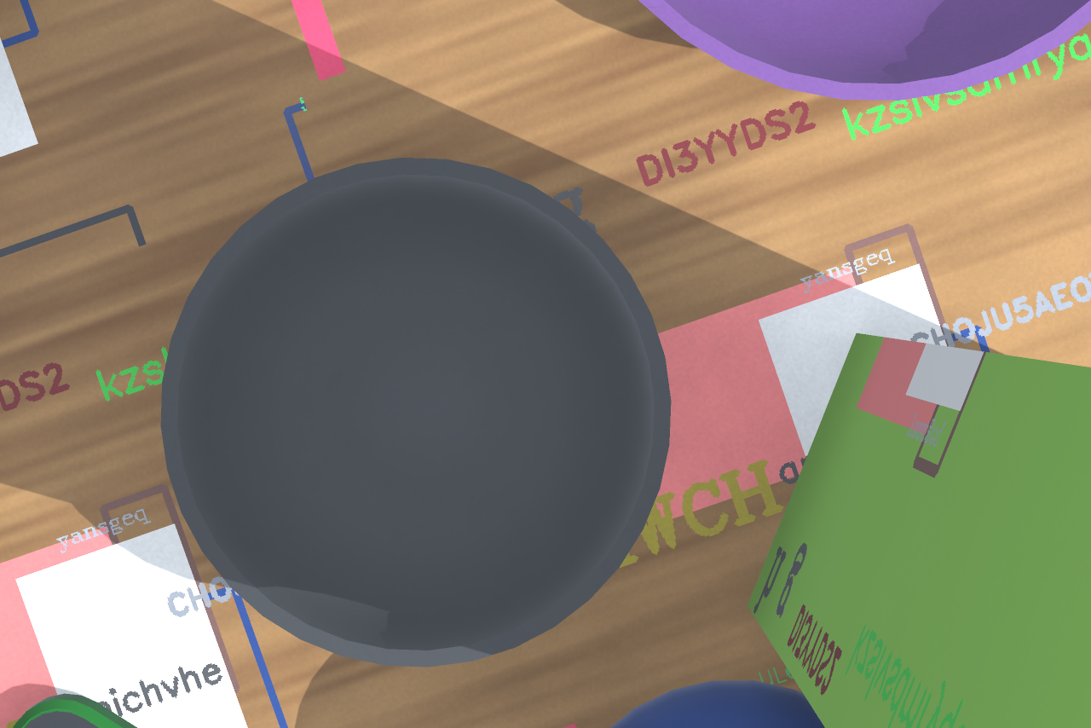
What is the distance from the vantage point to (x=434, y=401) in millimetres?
371

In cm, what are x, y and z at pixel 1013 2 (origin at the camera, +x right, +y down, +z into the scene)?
(8.6, -6.7, 35.7)

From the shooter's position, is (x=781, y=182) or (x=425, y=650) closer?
(x=425, y=650)

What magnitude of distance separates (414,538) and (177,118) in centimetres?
9.3

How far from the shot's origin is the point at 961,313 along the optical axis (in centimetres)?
37.5

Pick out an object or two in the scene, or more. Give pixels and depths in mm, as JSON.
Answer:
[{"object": "bowl", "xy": [415, 412], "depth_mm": 371}]

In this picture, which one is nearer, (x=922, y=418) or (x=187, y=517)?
(x=922, y=418)

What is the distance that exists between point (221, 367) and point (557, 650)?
0.280 ft

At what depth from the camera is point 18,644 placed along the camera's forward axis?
377 millimetres

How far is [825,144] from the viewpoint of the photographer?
0.37 m

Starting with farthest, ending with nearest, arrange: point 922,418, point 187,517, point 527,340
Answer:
point 527,340
point 187,517
point 922,418

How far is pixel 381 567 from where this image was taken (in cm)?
36.7

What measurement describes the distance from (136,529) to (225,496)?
3.0 cm

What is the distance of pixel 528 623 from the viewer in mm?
346

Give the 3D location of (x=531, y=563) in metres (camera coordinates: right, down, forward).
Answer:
(-0.003, 0.037, 0.362)

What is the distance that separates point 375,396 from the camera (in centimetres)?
37.1

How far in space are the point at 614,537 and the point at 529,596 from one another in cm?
2.1

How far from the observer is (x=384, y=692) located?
37.7 cm
